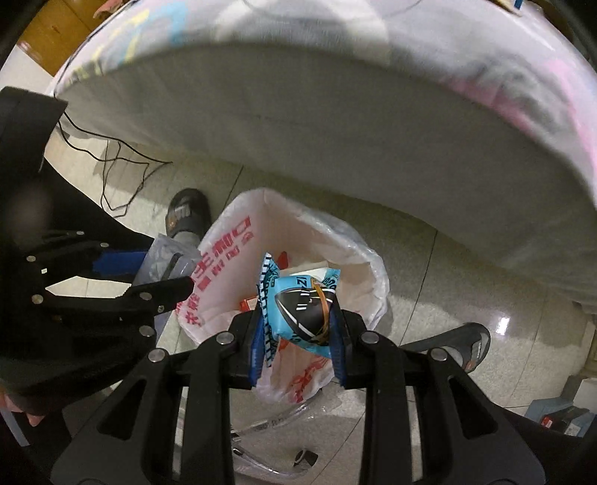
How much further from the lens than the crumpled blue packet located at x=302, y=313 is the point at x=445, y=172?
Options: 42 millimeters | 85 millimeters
42 millimeters
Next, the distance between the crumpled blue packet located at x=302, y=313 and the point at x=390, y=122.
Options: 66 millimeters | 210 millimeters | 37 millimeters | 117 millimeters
117 millimeters
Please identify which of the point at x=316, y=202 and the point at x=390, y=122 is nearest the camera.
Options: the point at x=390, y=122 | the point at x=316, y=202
the point at x=390, y=122
